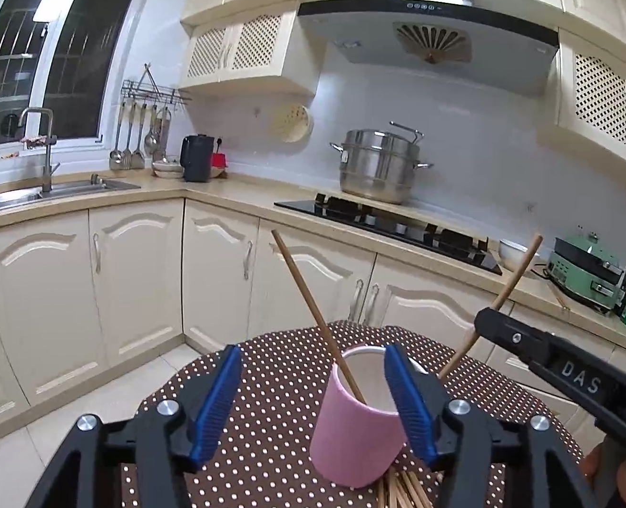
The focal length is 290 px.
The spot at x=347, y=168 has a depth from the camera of 102 centimetres.
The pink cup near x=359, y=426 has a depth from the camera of 18 centimetres.
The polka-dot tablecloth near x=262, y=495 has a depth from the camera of 18 centimetres.
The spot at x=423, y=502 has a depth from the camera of 18 centimetres.
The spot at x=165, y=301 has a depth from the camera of 118 centimetres.
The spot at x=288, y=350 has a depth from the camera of 39 centimetres.
